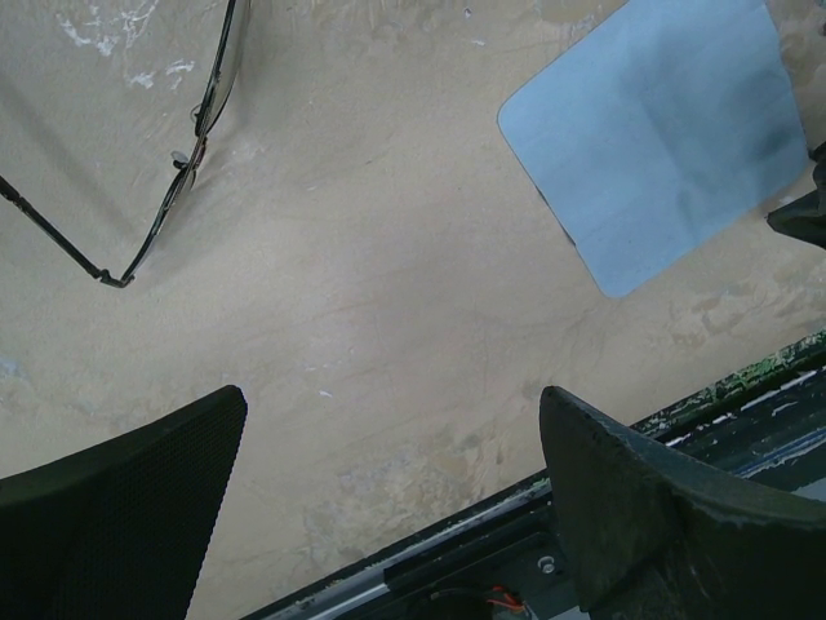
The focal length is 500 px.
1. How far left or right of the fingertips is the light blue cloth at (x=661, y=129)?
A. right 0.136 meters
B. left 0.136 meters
A. right 0.136 meters
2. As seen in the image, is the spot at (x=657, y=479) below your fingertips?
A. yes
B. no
A. yes
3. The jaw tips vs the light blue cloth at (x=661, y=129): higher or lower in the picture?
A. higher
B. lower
B. lower
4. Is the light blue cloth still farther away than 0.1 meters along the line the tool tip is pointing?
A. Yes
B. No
A. Yes
